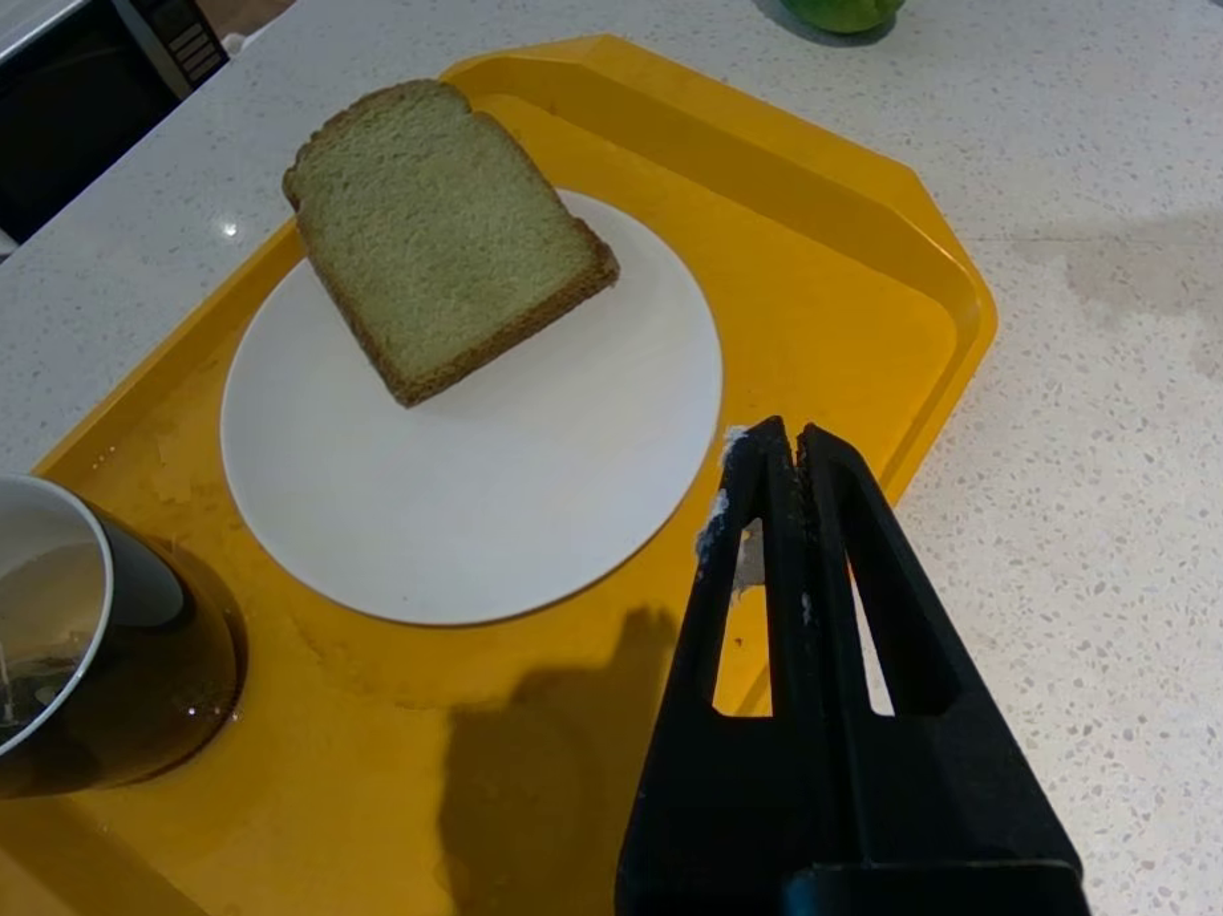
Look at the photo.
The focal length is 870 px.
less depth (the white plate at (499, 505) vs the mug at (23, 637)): The mug.
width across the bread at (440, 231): 10 cm.
